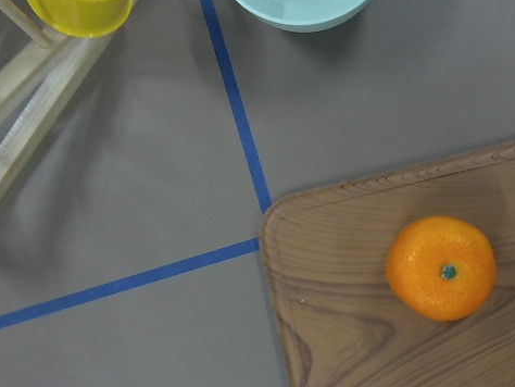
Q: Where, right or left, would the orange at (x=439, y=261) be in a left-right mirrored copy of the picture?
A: left
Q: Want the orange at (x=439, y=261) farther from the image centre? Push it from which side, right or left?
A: left
